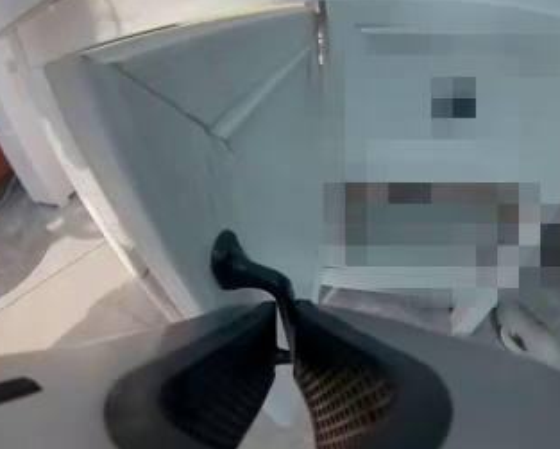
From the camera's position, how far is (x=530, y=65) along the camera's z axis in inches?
7.09

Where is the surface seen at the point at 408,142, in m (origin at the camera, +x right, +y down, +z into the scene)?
(0.152, -0.092, 0.286)

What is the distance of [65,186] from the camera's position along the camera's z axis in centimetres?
118.1

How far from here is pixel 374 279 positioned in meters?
0.52

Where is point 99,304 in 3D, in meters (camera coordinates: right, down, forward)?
(-0.558, 0.270, 0.769)

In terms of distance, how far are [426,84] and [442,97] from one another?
0.076 feet

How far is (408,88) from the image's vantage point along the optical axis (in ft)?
0.80

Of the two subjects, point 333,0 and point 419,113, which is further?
point 419,113

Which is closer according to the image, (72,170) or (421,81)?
(421,81)

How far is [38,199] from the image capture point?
1193 millimetres

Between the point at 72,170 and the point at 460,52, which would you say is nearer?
the point at 460,52

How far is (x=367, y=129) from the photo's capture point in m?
0.29

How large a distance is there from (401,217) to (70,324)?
3.091 ft

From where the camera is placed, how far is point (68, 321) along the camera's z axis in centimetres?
72.6

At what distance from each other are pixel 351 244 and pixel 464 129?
269mm

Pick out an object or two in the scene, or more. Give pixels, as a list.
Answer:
- black door handle (237, 267)

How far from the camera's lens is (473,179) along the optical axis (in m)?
0.30

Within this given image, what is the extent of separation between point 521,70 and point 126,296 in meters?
1.01
